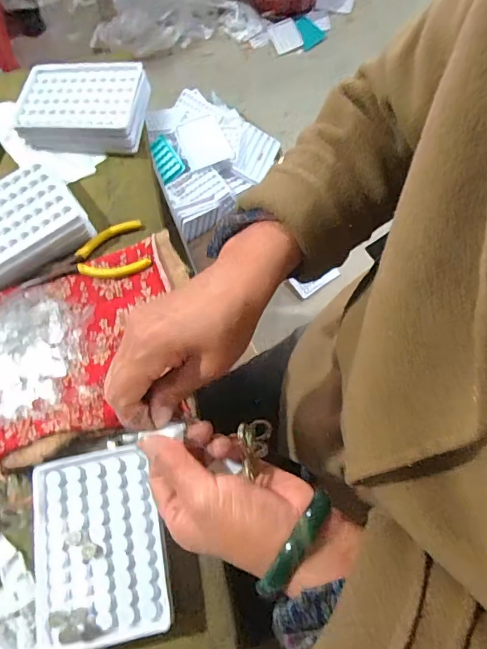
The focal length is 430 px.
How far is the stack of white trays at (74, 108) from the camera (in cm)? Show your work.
Endpoints: (15, 107), (147, 106)
True span ≈ 14.5 cm
Span in the image = √((147 − 15)² + (107 − 106)²) = 132 px
Distance = focal length × true span / span in the image = 430 × 14.5 / 132 = 47.2 cm
